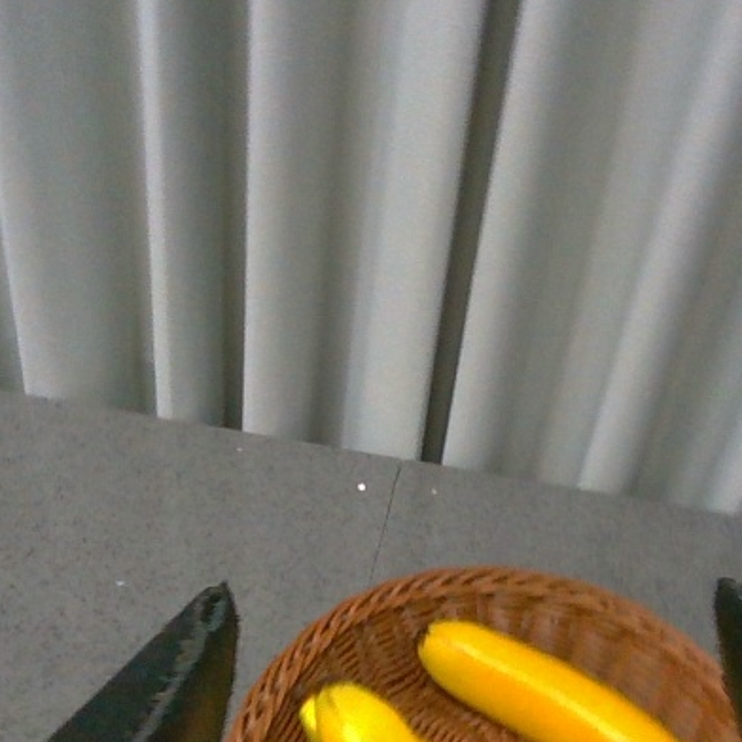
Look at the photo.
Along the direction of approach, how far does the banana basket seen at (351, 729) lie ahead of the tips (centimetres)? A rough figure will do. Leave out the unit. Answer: 13
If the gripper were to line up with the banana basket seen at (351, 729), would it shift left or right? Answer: left
